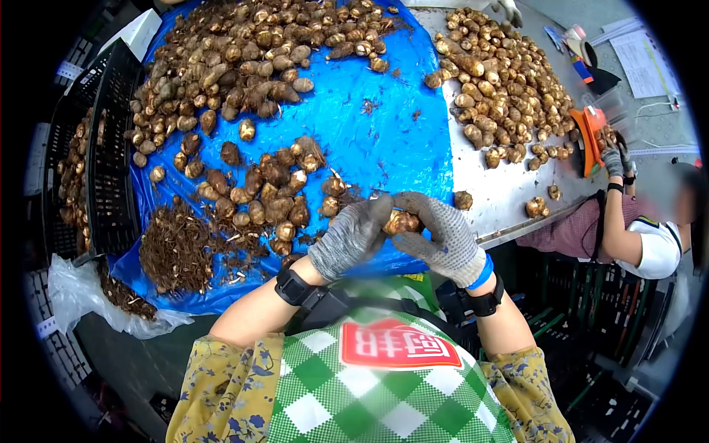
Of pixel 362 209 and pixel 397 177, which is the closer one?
pixel 362 209

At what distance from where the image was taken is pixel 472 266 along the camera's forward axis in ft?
0.810

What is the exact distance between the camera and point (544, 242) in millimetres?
660

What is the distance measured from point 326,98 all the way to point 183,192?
39.6 cm

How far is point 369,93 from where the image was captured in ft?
1.480

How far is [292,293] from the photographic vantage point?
247 millimetres

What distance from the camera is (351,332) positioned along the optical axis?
0.753 ft

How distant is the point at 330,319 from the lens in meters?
0.263

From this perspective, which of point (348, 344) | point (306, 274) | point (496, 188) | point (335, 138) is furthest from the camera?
point (496, 188)

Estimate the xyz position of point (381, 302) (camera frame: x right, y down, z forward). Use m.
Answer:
(0.028, 0.114, 0.315)

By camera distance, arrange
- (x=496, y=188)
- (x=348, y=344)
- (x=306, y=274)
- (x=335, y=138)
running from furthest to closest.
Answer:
(x=496, y=188) → (x=335, y=138) → (x=306, y=274) → (x=348, y=344)

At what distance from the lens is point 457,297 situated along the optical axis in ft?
0.949

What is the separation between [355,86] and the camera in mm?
445

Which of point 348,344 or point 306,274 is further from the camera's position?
point 306,274

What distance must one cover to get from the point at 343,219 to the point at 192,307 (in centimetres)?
46.1

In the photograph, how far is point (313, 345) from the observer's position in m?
0.203

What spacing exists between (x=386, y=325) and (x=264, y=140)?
0.424 metres

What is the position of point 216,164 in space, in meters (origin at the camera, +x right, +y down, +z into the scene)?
(-0.324, -0.133, 0.412)

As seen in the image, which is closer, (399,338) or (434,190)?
(399,338)

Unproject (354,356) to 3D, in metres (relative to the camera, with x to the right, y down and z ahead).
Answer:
(-0.009, 0.129, 0.194)

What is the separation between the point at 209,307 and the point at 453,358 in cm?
49.5

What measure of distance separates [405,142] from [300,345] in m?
0.438

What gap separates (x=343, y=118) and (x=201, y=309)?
21.41 inches
